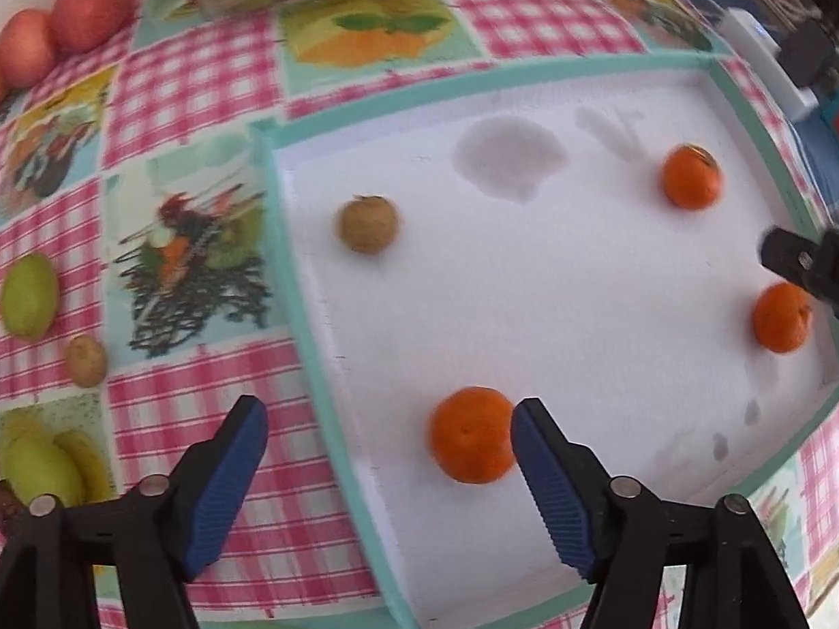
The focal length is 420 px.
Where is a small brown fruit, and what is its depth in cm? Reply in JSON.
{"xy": [369, 223], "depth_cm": 16.4}
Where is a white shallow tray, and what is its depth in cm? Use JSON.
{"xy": [573, 291], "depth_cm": 17.4}
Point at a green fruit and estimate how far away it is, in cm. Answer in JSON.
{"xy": [31, 287], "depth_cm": 16.3}
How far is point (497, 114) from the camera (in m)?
0.201
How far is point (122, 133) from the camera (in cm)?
21.3
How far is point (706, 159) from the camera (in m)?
0.157
